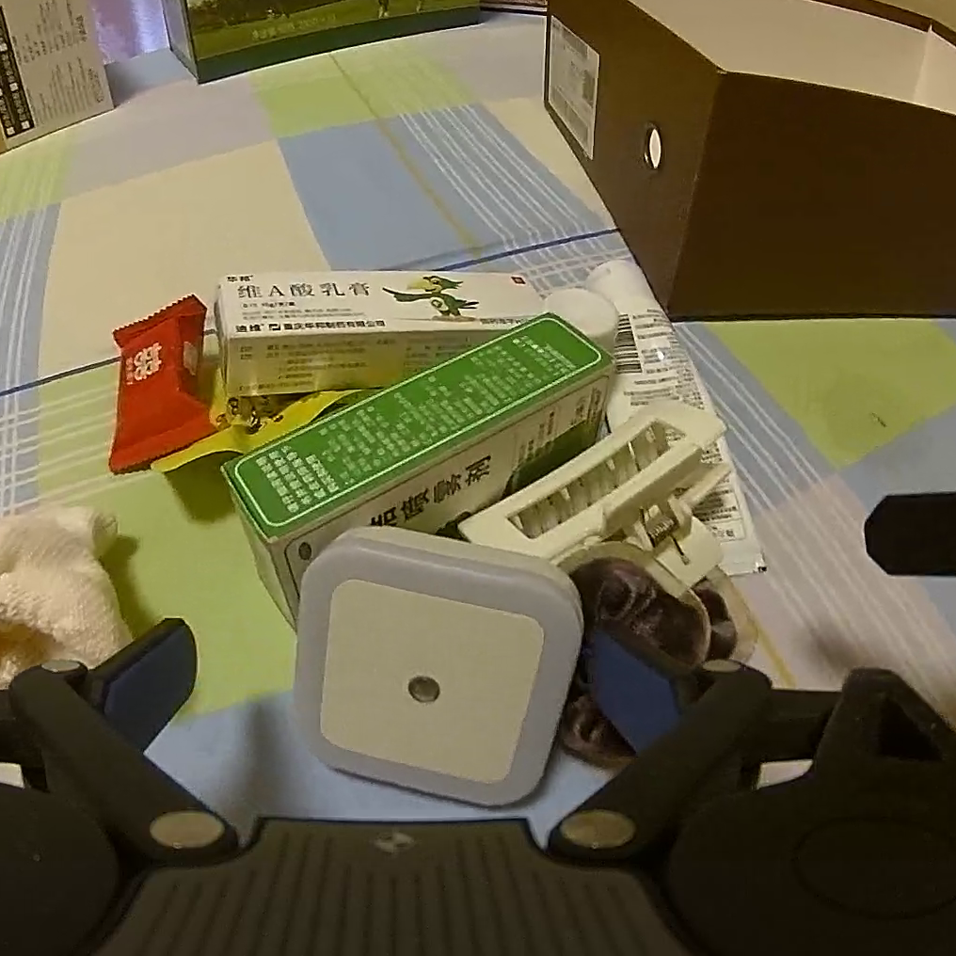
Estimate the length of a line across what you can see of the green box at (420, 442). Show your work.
Actual size ~ 4.4 cm
Edge pixels: (389, 387), (464, 518)
Apparent size = sqrt((464 - 389)**2 + (518 - 387)**2) = 151 px
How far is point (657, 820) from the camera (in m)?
0.06
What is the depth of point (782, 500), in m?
0.23
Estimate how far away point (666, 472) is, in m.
0.19
